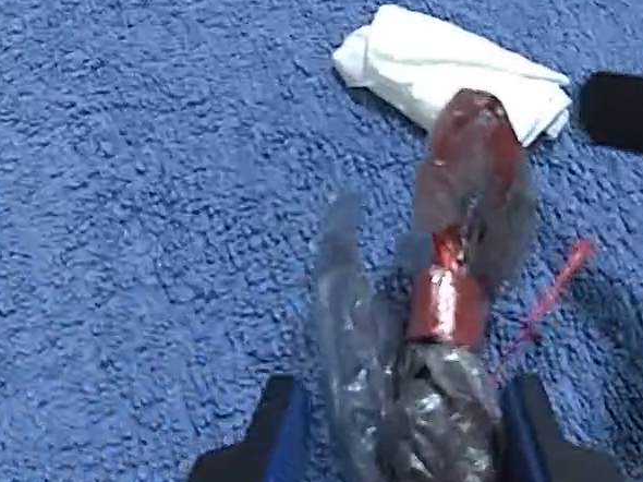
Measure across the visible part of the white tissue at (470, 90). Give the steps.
Real span ≈ 7.4 cm
Edge pixels: (348, 37), (562, 130)
Apparent span = √((562 - 348)² + (130 - 37)²) = 233 px
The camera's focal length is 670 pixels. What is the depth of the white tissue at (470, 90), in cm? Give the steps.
Depth = focal length · real span / apparent span = 670 · 7.4 / 233 = 21.3 cm
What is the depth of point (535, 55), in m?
0.24
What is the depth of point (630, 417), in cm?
15.2
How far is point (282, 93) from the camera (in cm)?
18.7
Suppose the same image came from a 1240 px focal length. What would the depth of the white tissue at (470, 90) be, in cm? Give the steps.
Depth = focal length · real span / apparent span = 1240 · 7.4 / 233 = 39.4 cm
